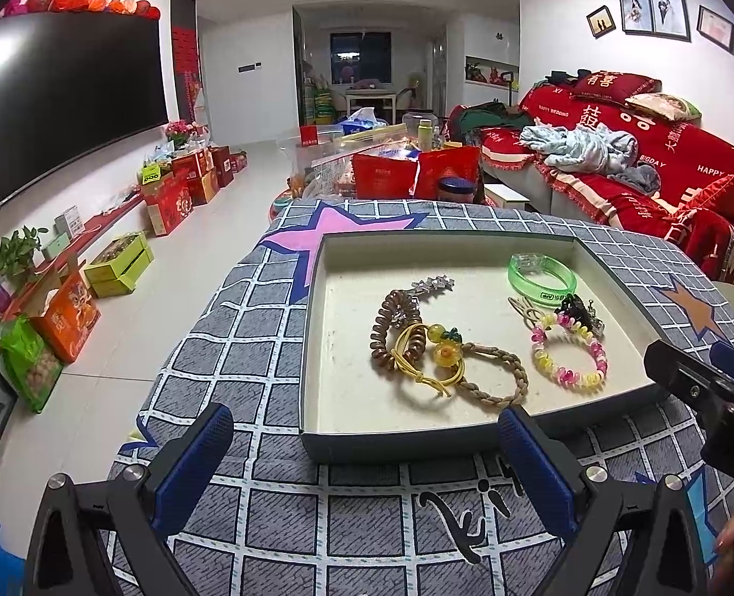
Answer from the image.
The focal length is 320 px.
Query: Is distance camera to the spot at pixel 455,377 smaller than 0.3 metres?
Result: yes
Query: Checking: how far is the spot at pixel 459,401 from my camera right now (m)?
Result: The spot at pixel 459,401 sits about 0.187 metres away.
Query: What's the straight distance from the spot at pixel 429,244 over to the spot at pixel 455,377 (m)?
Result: Roughly 0.159 metres in a straight line.
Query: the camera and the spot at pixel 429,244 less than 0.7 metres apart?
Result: yes
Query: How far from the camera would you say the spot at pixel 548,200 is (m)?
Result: Maybe 1.441 metres.
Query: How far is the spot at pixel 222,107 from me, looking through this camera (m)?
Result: The depth is 3.718 metres.
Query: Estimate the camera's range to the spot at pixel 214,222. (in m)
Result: The depth is 1.879 metres.
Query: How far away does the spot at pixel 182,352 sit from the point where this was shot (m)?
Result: Roughly 0.222 metres from the viewpoint.
